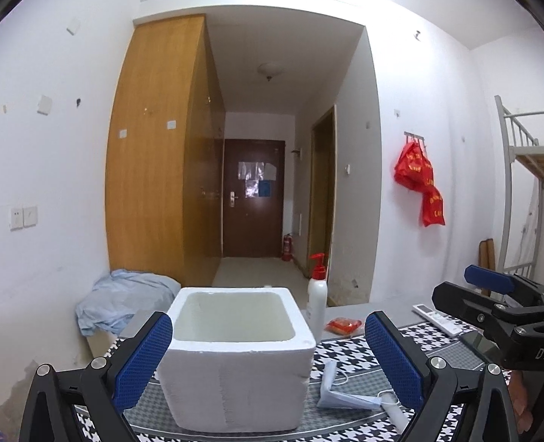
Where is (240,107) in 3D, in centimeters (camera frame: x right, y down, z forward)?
(-52.1, -192.4, 358.2)

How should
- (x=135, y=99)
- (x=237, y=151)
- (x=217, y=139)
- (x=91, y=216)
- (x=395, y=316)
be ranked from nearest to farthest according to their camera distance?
1. (x=395, y=316)
2. (x=91, y=216)
3. (x=135, y=99)
4. (x=217, y=139)
5. (x=237, y=151)

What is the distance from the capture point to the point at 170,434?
0.643 feet

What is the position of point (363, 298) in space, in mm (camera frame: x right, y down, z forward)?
(687, 558, 1566)

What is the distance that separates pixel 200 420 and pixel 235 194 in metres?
3.797

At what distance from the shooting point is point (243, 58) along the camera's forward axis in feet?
6.749

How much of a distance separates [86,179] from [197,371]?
1414 millimetres

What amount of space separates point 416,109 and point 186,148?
1.691 m

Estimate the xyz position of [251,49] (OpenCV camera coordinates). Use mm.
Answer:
(-191, -1735, 1862)

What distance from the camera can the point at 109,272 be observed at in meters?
1.345

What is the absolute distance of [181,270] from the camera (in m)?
1.423

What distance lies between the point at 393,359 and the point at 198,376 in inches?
8.23

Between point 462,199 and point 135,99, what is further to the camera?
point 462,199

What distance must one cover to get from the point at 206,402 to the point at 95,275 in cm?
141.9

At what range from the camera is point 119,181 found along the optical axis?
1.304m

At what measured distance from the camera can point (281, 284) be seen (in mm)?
2795

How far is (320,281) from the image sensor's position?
0.460m

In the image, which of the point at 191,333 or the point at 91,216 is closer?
the point at 191,333

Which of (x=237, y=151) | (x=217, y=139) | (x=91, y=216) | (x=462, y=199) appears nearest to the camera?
(x=91, y=216)

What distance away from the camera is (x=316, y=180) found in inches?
113.82

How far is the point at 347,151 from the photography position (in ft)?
6.336

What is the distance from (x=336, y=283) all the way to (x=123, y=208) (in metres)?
1.903
